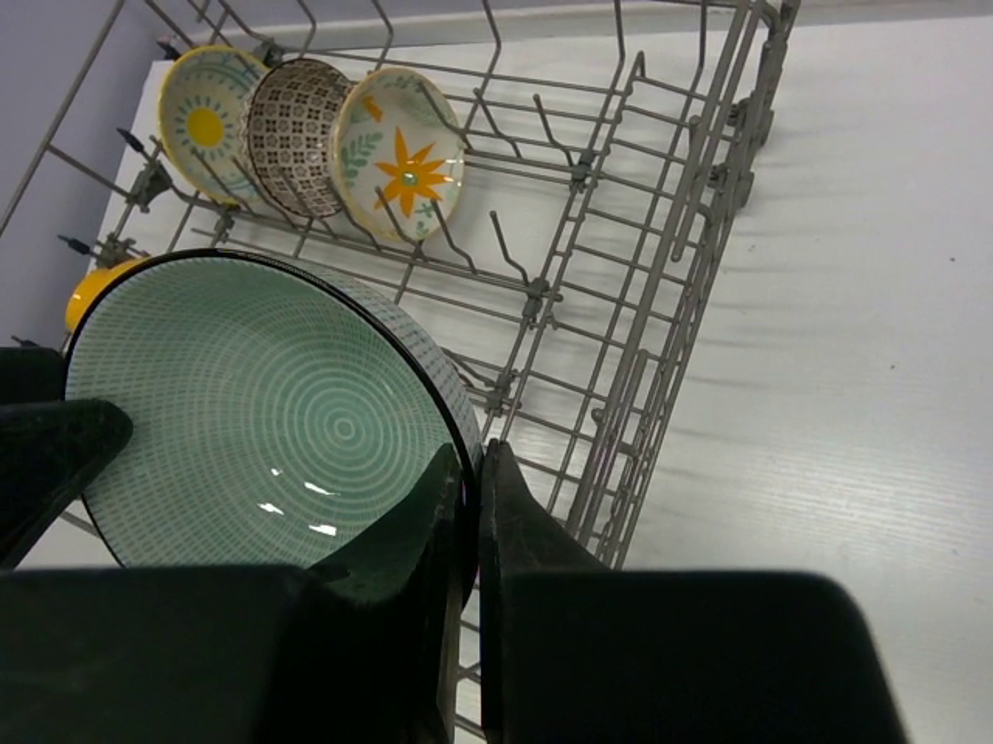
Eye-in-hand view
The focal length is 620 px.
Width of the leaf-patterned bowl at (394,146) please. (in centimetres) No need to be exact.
10 centimetres

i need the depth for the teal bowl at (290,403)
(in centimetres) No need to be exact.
18 centimetres

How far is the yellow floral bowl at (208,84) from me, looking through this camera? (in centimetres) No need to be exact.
50 centimetres

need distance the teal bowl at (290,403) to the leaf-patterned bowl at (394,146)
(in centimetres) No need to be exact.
35 centimetres

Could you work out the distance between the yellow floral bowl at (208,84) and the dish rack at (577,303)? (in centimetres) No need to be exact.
35 centimetres

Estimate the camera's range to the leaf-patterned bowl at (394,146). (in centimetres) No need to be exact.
48 centimetres

